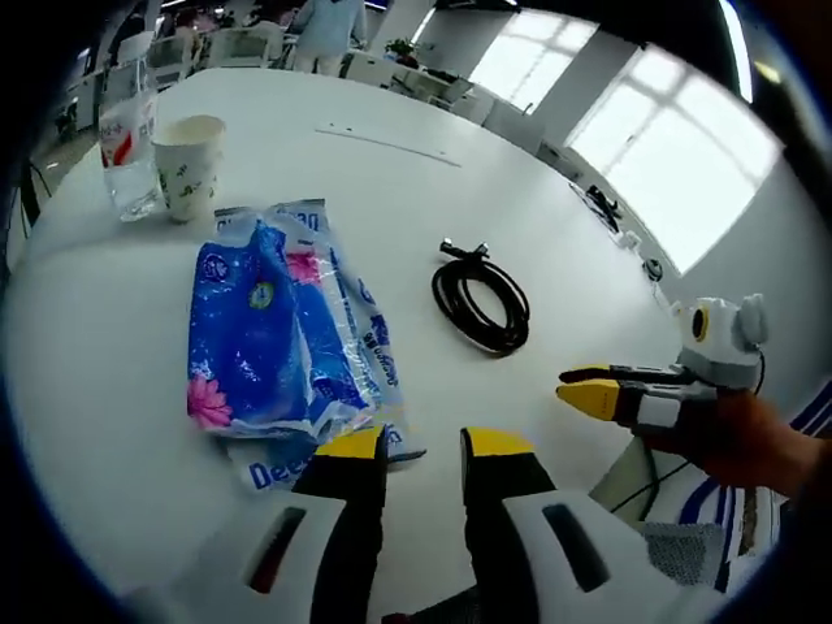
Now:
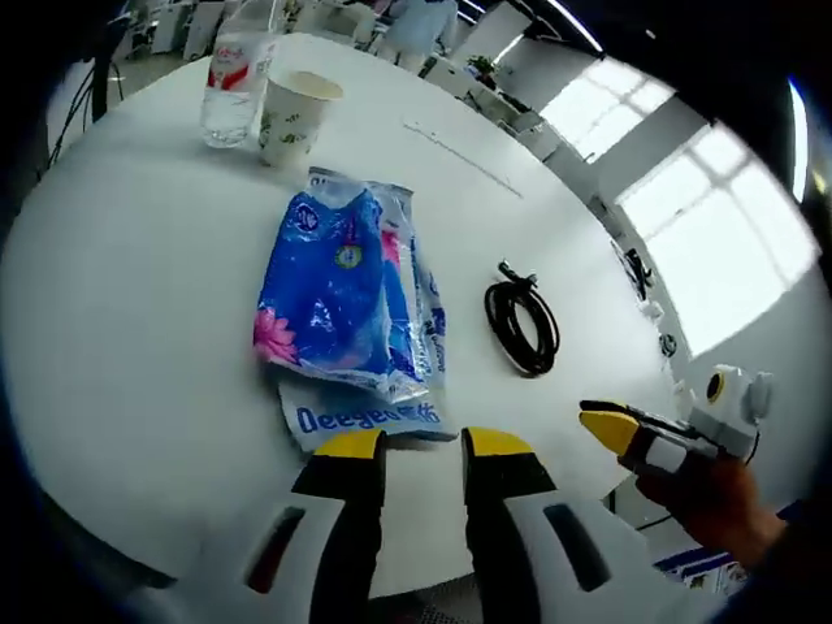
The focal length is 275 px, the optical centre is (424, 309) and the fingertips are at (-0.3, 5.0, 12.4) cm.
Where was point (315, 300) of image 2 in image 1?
[235, 354]
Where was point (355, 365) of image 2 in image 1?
[279, 415]
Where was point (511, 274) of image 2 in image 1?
[456, 252]
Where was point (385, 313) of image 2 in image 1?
[302, 348]
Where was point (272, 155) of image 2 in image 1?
[179, 211]
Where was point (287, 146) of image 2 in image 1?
[189, 197]
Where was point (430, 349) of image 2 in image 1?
[374, 364]
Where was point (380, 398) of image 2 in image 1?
[313, 442]
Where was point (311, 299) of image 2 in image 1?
[233, 353]
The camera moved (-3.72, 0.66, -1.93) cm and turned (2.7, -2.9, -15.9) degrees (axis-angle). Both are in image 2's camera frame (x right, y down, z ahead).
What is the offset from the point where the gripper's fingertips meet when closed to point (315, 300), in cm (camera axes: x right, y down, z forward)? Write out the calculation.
Match in image 1: (235, 354)
Lens distortion: too large to triangulate
Depth by eye ≈ 14.6 cm
Right of the camera ≈ -6.1 cm
Down from the camera ≈ -0.5 cm
From the fingertips = (right, down, depth) - fingertips = (-6.1, -0.5, 14.6) - (-0.3, 5.0, 12.4) = (-5.8, -5.5, 2.2) cm
Would closing now pinch that exact spot? no
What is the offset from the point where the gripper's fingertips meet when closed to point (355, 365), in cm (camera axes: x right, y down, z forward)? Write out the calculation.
Match in image 1: (279, 415)
Lens distortion: too large to triangulate
Depth by eye ≈ 12.9 cm
Right of the camera ≈ -3.4 cm
Down from the camera ≈ 2.7 cm
From the fingertips = (right, down, depth) - fingertips = (-3.4, 2.7, 12.9) - (-0.3, 5.0, 12.4) = (-3.1, -2.3, 0.5) cm
Would closing now pinch that exact spot? no
